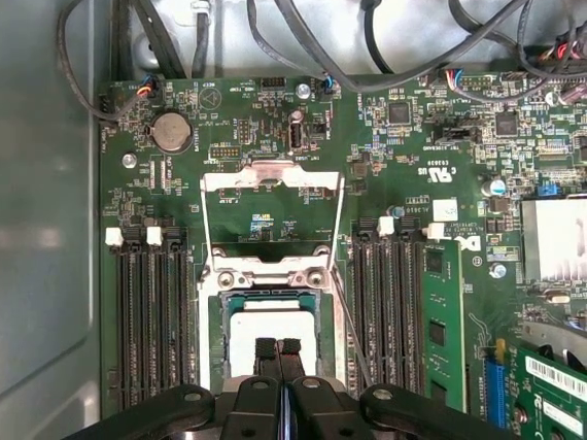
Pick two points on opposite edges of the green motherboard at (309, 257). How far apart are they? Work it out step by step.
Actual size ≈ 22.5 cm
Opposite edges: (100, 257), (524, 257)
Size in the image = 524 - 100 = 424 px
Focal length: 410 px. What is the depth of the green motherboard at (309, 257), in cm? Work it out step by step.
Distance from the camera = focal length × actual size / size in the image = 410 × 22.5 / 424 = 21.8 cm
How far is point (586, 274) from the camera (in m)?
0.206
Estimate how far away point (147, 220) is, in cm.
21.5
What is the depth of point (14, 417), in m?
0.144
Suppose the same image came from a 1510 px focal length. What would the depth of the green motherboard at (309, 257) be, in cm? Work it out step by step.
Distance from the camera = focal length × actual size / size in the image = 1510 × 22.5 / 424 = 80.1 cm
